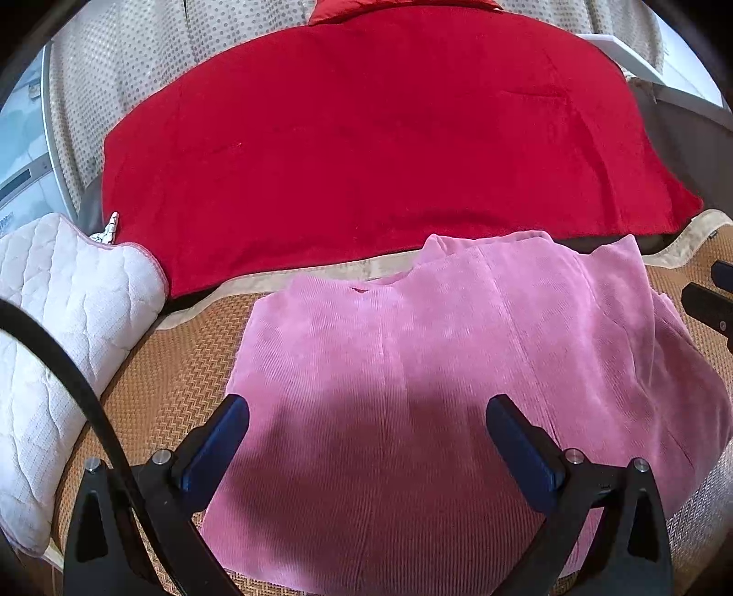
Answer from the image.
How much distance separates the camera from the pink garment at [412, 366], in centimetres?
About 17.4 cm.
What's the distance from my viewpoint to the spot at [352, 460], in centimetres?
It's 13.6 cm away.
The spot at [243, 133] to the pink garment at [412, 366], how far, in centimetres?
45.9 cm or so.
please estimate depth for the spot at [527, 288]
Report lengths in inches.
Estimated at 7.3 in.
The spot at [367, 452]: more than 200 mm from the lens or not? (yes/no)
No
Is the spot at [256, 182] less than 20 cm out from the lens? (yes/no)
No
